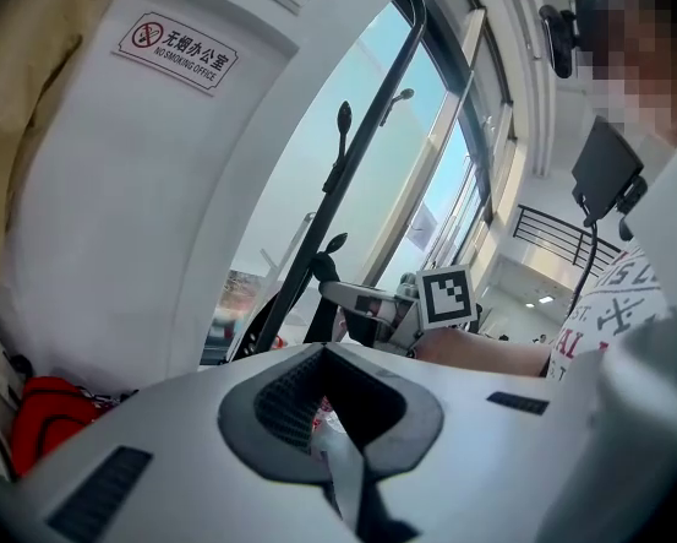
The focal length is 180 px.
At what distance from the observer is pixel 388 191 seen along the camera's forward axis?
3.598 ft

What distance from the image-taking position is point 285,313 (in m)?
0.266

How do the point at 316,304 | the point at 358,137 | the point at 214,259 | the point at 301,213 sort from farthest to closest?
the point at 316,304 → the point at 301,213 → the point at 214,259 → the point at 358,137

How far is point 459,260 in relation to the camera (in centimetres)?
231.4

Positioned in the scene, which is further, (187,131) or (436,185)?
(436,185)

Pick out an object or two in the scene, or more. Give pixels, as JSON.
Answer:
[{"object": "pale grey strip", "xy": [344, 467]}]

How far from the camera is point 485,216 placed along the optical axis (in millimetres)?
2591

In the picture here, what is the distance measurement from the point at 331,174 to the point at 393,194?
1.051m

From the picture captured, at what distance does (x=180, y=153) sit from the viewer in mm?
239

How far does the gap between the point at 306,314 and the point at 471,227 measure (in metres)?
2.443

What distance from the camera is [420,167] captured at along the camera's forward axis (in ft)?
3.688

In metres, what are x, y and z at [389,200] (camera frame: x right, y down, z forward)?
(0.342, -0.459, 1.138)

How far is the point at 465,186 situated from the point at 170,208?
2.262 meters

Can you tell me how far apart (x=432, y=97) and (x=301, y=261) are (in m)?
1.627

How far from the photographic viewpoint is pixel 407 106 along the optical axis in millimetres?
868

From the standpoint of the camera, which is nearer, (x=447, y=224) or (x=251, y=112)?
(x=251, y=112)

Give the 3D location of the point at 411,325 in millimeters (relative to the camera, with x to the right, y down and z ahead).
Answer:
(84, 62, 203)

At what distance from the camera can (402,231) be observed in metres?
1.189
